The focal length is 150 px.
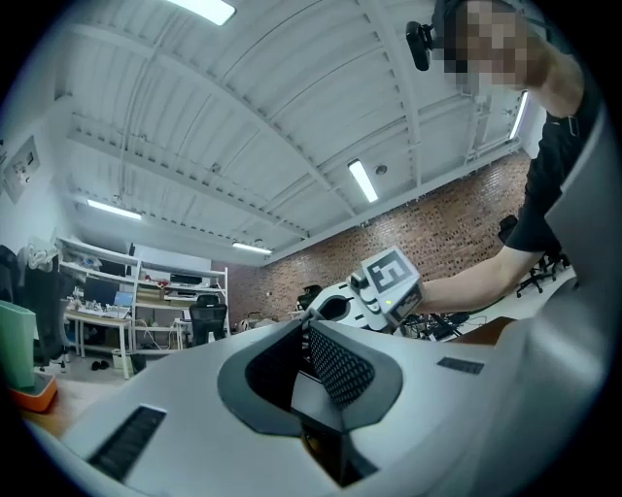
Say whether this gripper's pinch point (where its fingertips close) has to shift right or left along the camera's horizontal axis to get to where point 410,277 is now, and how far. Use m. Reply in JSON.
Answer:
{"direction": "right", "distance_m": 0.120}

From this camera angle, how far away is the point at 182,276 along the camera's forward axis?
3.07 m

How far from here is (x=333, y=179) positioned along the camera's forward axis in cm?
283.9

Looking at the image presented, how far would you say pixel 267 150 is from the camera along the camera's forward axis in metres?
2.00

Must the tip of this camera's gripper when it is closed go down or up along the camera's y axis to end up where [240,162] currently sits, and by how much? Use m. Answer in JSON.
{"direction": "up", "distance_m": 1.454}

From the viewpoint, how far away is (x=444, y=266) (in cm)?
259.8

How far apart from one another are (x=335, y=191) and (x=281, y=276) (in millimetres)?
3411

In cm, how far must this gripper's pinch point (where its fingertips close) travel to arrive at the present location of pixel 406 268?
13.7

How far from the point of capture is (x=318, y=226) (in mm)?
4613

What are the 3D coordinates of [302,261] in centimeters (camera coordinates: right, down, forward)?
(-23.8, 45.7, 478.2)

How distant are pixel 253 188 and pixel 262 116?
4.760 feet

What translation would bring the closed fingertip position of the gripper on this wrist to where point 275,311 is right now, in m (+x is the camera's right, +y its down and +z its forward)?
(-1.227, 2.200, 4.780)

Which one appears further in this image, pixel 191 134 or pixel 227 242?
pixel 227 242

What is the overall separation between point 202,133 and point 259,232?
309.6cm

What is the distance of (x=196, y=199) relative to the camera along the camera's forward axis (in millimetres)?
2564

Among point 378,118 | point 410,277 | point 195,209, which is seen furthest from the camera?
point 195,209

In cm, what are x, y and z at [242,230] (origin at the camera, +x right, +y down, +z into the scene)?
(-197.0, -50.4, 405.1)

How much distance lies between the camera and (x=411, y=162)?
2.55 metres

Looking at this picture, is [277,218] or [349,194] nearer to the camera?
[349,194]

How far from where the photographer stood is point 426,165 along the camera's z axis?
101.82 inches

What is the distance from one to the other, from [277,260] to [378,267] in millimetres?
5389

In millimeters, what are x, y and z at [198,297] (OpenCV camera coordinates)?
(-1479, 665, 1627)

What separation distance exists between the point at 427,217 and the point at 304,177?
3.07m

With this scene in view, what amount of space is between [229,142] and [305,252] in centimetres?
368.3

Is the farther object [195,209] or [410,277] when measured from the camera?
[195,209]

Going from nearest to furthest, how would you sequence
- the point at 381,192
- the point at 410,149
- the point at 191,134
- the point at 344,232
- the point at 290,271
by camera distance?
1. the point at 191,134
2. the point at 410,149
3. the point at 381,192
4. the point at 344,232
5. the point at 290,271

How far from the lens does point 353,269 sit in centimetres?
380.2
